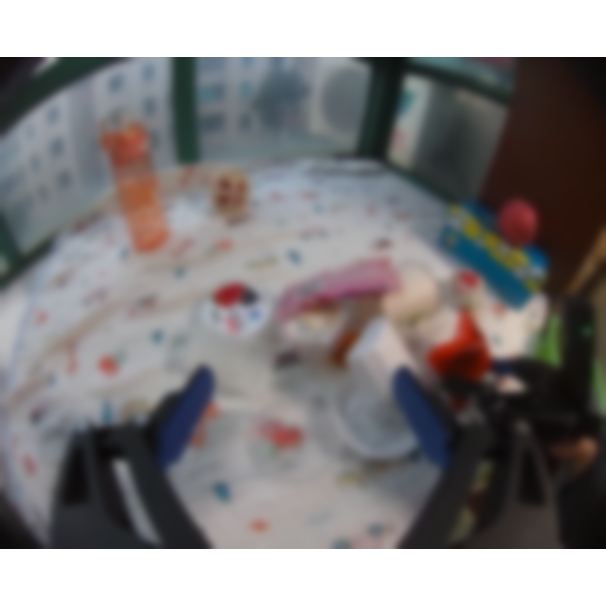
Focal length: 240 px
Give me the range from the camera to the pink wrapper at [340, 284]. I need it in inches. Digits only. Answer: 9.0
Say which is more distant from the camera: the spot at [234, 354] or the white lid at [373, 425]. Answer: spot at [234, 354]
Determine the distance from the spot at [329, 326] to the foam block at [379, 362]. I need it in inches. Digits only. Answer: 2.6
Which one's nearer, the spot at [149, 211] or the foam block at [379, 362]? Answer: foam block at [379, 362]
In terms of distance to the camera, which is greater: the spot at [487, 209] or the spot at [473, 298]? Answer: spot at [487, 209]
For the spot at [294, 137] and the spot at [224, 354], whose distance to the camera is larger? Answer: spot at [294, 137]
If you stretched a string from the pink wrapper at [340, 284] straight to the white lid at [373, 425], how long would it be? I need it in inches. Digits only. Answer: 5.5
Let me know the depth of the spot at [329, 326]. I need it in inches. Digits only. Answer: 8.7
